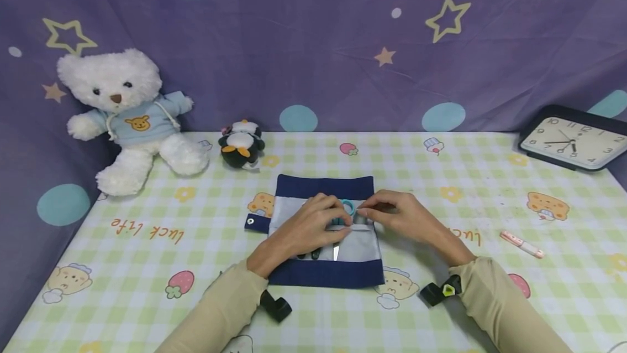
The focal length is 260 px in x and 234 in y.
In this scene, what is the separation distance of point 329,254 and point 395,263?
0.106 metres

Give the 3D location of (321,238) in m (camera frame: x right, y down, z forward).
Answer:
(0.011, 0.104, 0.394)

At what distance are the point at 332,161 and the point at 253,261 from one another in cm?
28.1

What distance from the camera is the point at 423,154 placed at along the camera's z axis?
56.6 cm

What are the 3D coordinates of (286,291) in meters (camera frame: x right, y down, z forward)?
(-0.040, 0.193, 0.392)

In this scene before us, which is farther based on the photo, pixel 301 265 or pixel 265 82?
pixel 265 82

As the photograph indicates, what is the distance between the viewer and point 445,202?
19.24 inches

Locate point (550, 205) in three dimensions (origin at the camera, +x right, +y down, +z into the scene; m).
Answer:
(0.430, 0.058, 0.485)

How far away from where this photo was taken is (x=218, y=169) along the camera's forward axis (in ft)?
1.792

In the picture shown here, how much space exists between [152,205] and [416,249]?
0.483 m

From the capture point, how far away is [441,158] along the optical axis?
557 millimetres

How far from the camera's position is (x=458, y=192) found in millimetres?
502

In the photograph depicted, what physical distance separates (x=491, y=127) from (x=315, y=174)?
1.329ft

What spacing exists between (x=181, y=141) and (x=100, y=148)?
16.7 centimetres

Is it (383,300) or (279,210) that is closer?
(383,300)

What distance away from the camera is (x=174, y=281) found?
40.3cm

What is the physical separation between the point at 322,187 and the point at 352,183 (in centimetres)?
5.7

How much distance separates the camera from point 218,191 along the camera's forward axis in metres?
0.509

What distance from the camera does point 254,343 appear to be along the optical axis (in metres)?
0.350

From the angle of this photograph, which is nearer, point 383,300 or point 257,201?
point 383,300

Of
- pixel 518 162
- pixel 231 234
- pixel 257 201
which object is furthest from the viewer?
pixel 518 162

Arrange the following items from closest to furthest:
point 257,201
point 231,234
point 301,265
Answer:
point 301,265 → point 231,234 → point 257,201

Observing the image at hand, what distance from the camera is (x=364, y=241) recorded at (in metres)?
0.430
